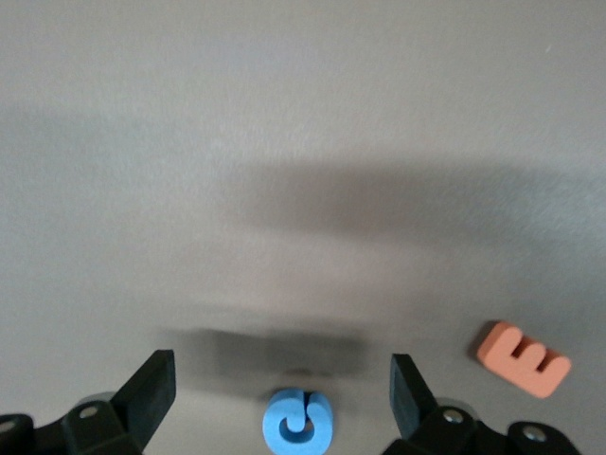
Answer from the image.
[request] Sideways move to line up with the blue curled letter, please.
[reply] It's 0.2 cm to the right.
